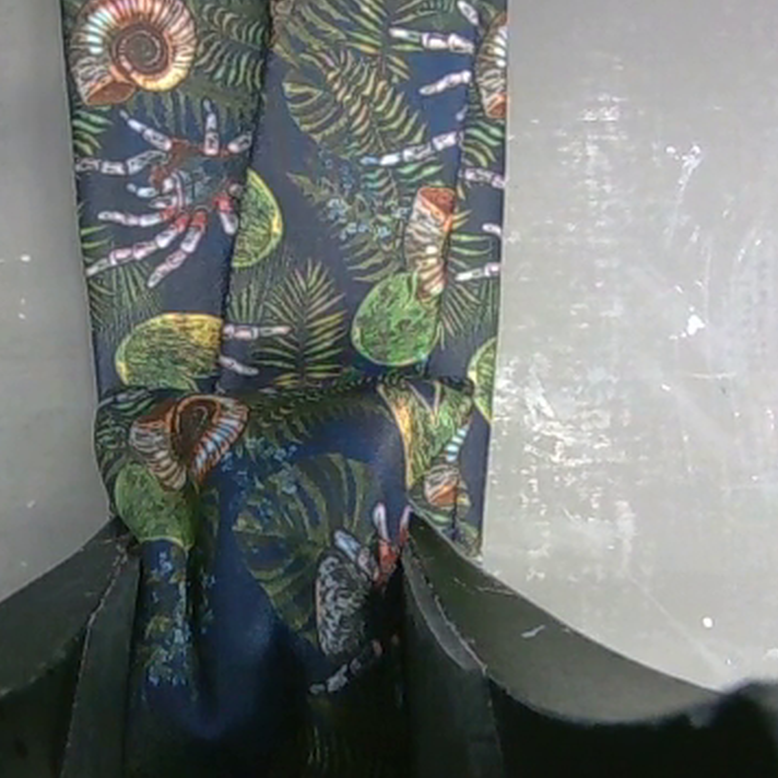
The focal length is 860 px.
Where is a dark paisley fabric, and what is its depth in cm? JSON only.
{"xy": [291, 97], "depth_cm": 13.9}
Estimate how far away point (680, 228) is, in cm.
15.2
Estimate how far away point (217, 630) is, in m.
0.115
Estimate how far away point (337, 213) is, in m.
0.141
